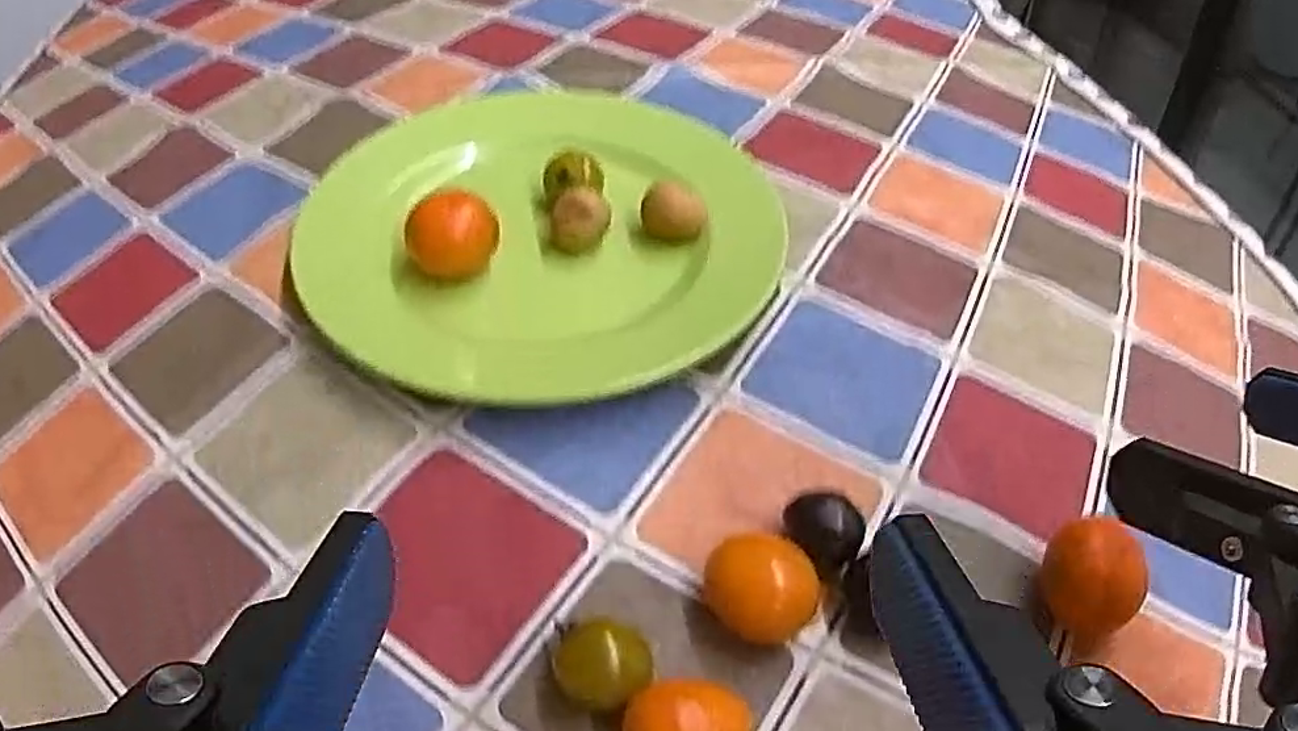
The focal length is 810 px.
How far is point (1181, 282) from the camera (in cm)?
37.5
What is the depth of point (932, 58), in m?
0.552
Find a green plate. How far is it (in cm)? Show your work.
Pixel: (549, 326)
Endpoints: (290, 249), (784, 249)
Size in the image = 784 - 290 = 494 px
True size ≈ 21.5 cm
Depth = focal length × true size / size in the image = 810 × 21.5 / 494 = 35.3 cm
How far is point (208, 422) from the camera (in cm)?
28.5
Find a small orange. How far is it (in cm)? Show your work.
Pixel: (455, 232)
Endpoints: (403, 235), (498, 235)
Size in the image = 498 - 403 = 95 px
True size ≈ 3.9 cm
Depth = focal length × true size / size in the image = 810 × 3.9 / 95 = 33.3 cm
